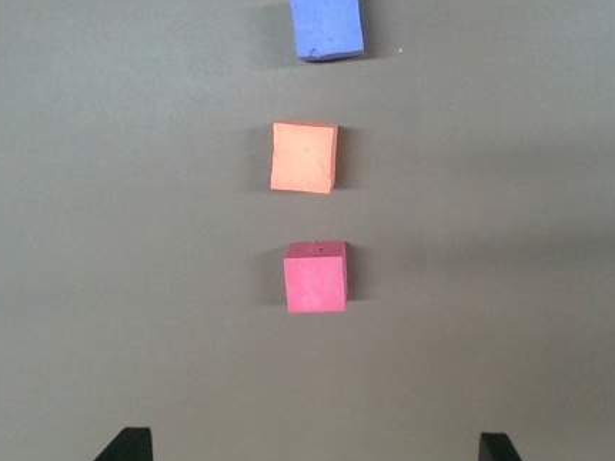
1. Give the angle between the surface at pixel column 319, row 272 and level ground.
0°
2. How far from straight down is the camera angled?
15°
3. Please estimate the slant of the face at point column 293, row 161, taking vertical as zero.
88°
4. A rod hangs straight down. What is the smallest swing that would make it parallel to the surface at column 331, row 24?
89°
